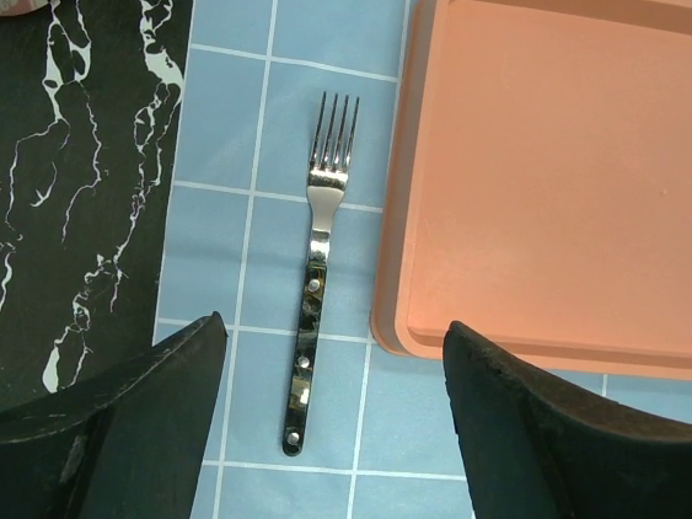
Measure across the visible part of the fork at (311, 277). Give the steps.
Actual size ≈ 21.0 cm
Edge pixels: (285, 452), (337, 107)
Apparent size = √((337 − 285)² + (452 − 107)²) = 349 px
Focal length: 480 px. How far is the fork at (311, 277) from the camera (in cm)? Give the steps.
Distance from the camera = focal length × actual size / apparent size = 480 × 21.0 / 349 = 28.9 cm
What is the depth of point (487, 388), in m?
0.106
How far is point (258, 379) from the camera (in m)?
0.289
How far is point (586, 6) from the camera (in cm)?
29.2
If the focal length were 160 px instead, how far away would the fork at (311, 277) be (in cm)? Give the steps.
Distance from the camera = focal length × actual size / apparent size = 160 × 21.0 / 349 = 9.6 cm
